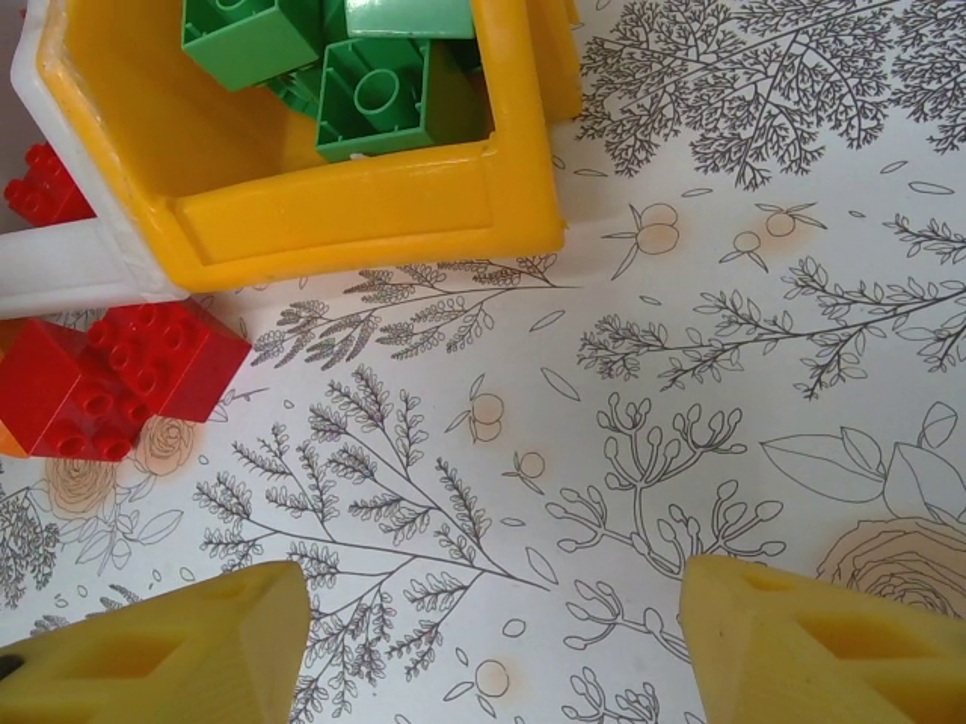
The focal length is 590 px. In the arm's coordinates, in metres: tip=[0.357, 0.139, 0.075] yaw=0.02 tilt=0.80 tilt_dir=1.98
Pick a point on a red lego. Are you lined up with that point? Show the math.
Red lego: pixel (172, 353)
Spot straight below the gripper: (582, 566)
Offset right in the picture: about -0.123 m
Offset up in the picture: about 0.065 m
Picture right, in the arm's axes = (cos(yaw), sin(yaw)) = (cos(0.02), sin(0.02)) = (1.000, 0.020)
Picture up, in the arm's axes = (-sin(yaw), cos(yaw)) = (-0.020, 1.000)
Move = offset right * picture right + offset up * picture up = -0.123 * (1.000, 0.020) + 0.065 * (-0.020, 1.000) = (-0.124, 0.063) m
Target = tip + move = (0.357, 0.139) + (-0.124, 0.063) = (0.233, 0.202) m
Distance to move = sqrt((-0.124)^2 + 0.063^2) = 0.139 m
Lined up (within 0.02 m)? 0.139 >= 0.02, so no
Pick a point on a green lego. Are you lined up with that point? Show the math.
Green lego: pixel (394, 94)
Spot straight below the gripper: (582, 566)
Offset right in the picture: about -0.030 m
Offset up in the picture: about 0.115 m
Picture right, in the arm's axes = (cos(yaw), sin(yaw)) = (cos(0.02), sin(0.02)) = (1.000, 0.020)
Picture up, in the arm's axes = (-sin(yaw), cos(yaw)) = (-0.020, 1.000)
Move = offset right * picture right + offset up * picture up = -0.030 * (1.000, 0.020) + 0.115 * (-0.020, 1.000) = (-0.032, 0.114) m
Target = tip + move = (0.357, 0.139) + (-0.032, 0.114) = (0.325, 0.253) m
Distance to move = sqrt((-0.032)^2 + 0.114^2) = 0.118 m
Lined up (within 0.02 m)? 0.118 >= 0.02, so no
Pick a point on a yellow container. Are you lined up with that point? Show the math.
Yellow container: pixel (216, 172)
Spot straight below the gripper: (582, 566)
Offset right in the picture: about -0.098 m
Offset up in the picture: about 0.116 m
Picture right, in the arm's axes = (cos(yaw), sin(yaw)) = (cos(0.02), sin(0.02)) = (1.000, 0.020)
Picture up, in the arm's axes = (-sin(yaw), cos(yaw)) = (-0.020, 1.000)
Move = offset right * picture right + offset up * picture up = -0.098 * (1.000, 0.020) + 0.116 * (-0.020, 1.000) = (-0.100, 0.114) m
Target = tip + move = (0.357, 0.139) + (-0.100, 0.114) = (0.257, 0.253) m
Distance to move = sqrt((-0.100)^2 + 0.114^2) = 0.152 m
Lined up (within 0.02 m)? 0.152 >= 0.02, so no
